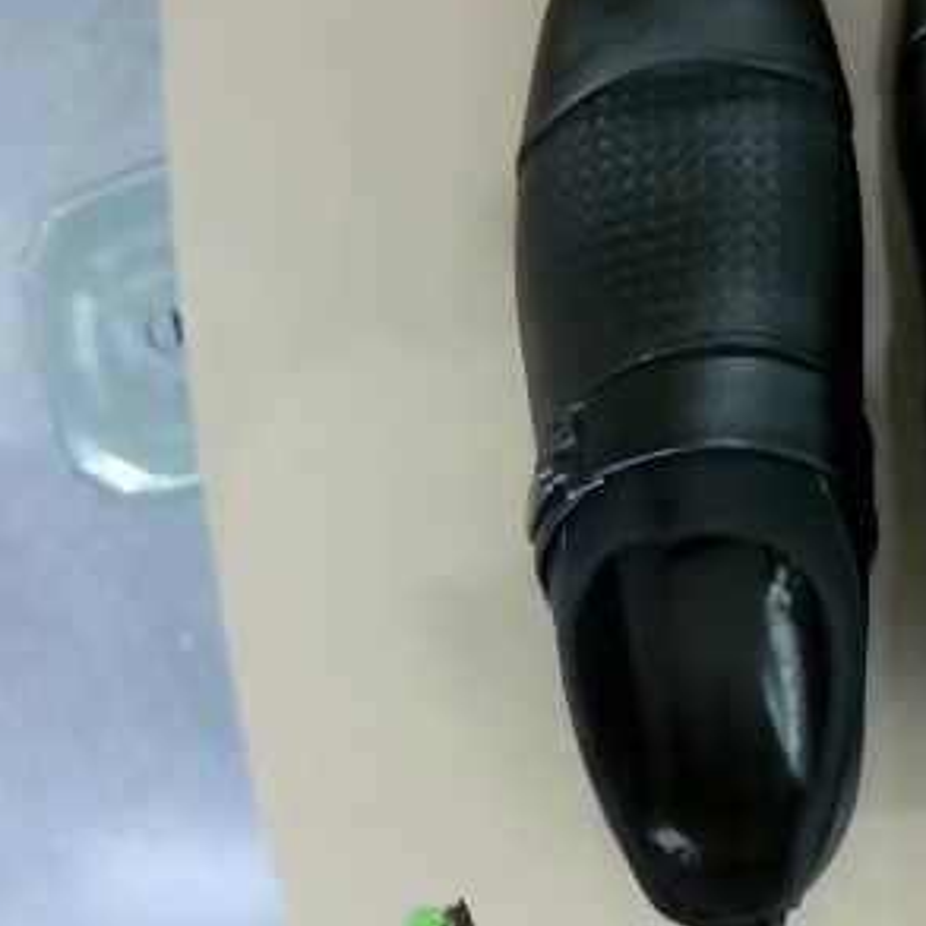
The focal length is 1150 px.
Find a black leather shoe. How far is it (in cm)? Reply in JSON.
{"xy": [690, 244], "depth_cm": 24.5}
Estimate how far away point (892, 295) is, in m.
0.303
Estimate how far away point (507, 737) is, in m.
0.362
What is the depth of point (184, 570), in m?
1.388
